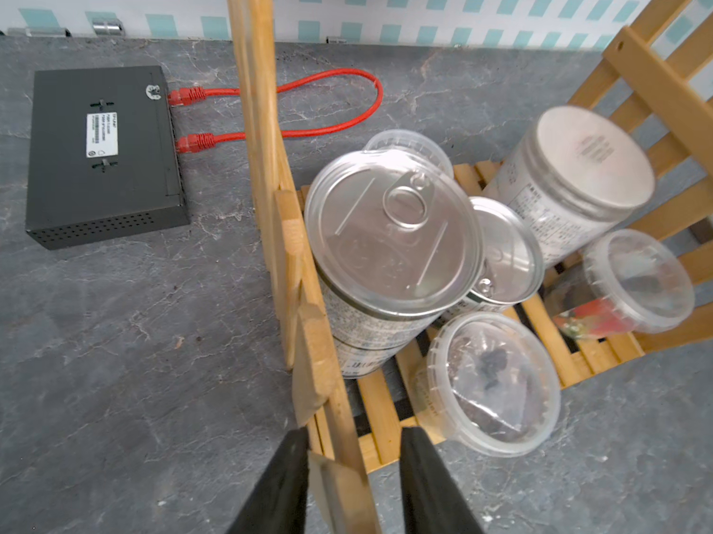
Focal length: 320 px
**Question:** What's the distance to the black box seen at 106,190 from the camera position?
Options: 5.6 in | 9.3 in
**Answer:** 9.3 in

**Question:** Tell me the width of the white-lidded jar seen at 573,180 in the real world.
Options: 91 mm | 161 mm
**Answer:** 91 mm

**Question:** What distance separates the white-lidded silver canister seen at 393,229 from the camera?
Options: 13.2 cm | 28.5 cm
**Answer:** 13.2 cm

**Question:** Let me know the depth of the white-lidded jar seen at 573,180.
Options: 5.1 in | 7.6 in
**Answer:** 7.6 in

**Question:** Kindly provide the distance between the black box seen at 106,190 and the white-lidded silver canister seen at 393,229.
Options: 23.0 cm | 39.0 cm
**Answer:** 23.0 cm

